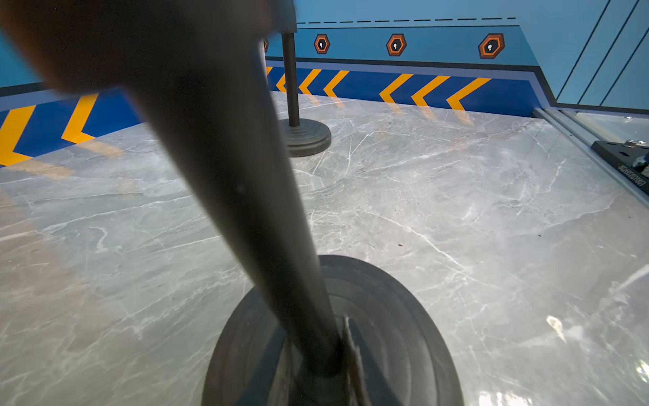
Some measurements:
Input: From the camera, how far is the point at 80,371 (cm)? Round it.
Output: Approximately 12 cm.
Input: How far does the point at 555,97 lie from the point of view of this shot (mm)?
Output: Roughly 481 mm.
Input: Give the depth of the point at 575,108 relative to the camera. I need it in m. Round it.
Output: Roughly 0.48 m from the viewpoint.
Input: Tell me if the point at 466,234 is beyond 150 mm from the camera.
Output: yes
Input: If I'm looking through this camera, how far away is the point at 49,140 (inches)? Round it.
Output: 14 in.
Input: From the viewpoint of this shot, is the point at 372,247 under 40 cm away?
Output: yes
